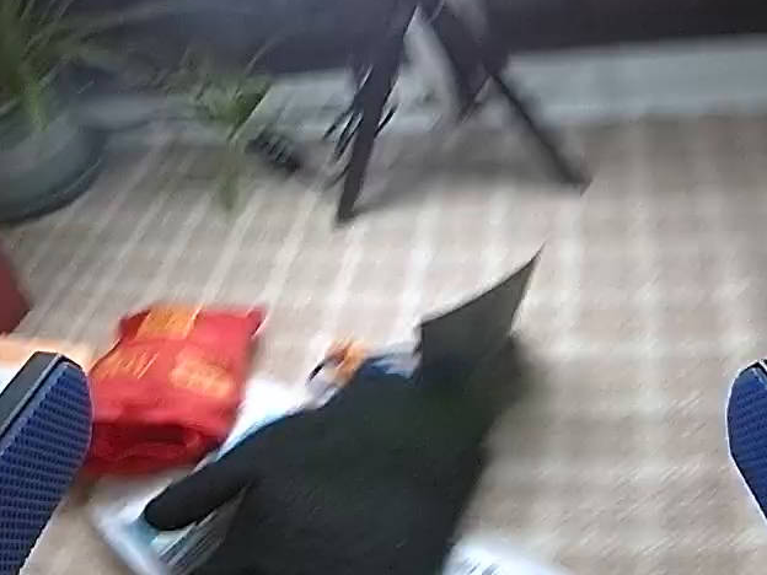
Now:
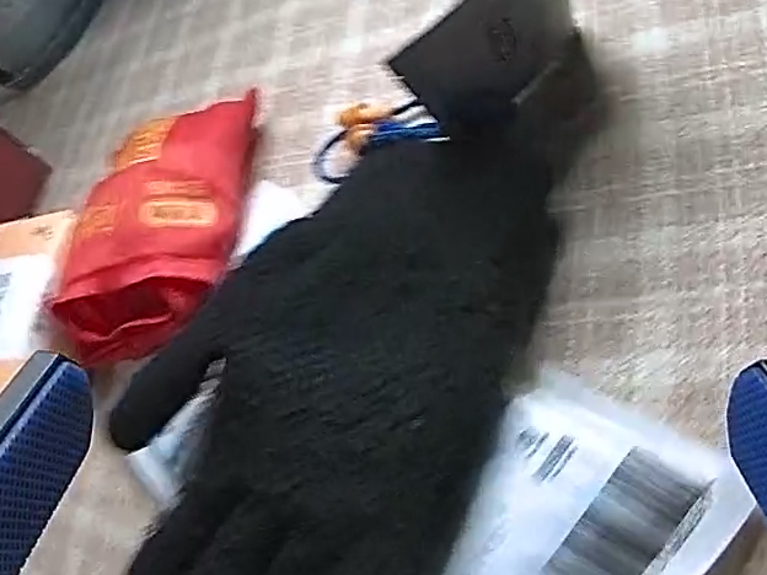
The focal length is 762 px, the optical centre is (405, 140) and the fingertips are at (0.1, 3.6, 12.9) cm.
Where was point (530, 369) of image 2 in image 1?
[466, 529]
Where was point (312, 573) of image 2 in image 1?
out of view
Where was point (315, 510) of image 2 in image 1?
out of view
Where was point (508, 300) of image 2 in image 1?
[457, 486]
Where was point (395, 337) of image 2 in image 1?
[386, 492]
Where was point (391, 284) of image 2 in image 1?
[383, 461]
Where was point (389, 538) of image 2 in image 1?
out of view
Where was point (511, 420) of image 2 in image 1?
[454, 555]
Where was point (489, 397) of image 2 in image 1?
[445, 539]
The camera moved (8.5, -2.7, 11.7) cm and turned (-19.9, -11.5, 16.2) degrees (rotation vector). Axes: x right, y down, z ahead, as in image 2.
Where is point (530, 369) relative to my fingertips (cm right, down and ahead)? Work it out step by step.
Match in image 1: (466, 529)
Lens distortion: too large to triangulate
Estimated depth ≈ 20.5 cm
Right of the camera ≈ 3.5 cm
Down from the camera ≈ 6.4 cm
Offset = (right, down, depth) - fingertips = (3.5, 6.4, 20.5) - (0.1, 3.6, 12.9) = (3.4, 2.8, 7.6) cm
Would the fingertips close on that exact spot? no
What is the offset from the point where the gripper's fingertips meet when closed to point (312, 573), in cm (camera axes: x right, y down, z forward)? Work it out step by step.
Match in image 1: out of view, so can't triangulate
Estimated depth ≈ 17.7 cm
Right of the camera ≈ -2.4 cm
Down from the camera ≈ 11.5 cm
Offset = (right, down, depth) - fingertips = (-2.4, 11.5, 17.7) - (0.1, 3.6, 12.9) = (-2.5, 7.9, 4.8) cm
Would the fingertips close on that exact spot? no
